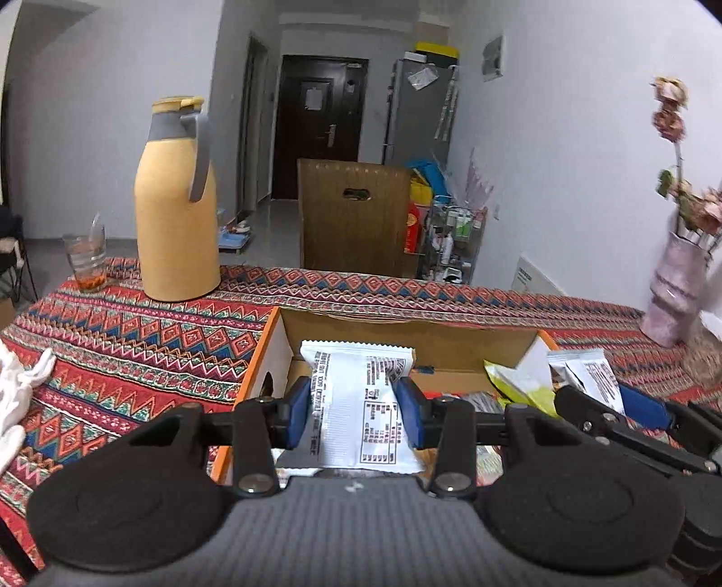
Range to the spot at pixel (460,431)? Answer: 0.08 m
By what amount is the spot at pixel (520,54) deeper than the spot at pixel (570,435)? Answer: 1.28 m
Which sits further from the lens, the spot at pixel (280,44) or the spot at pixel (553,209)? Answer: the spot at pixel (280,44)
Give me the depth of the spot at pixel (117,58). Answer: 1.74 m
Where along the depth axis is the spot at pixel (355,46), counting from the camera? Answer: 3.60 m
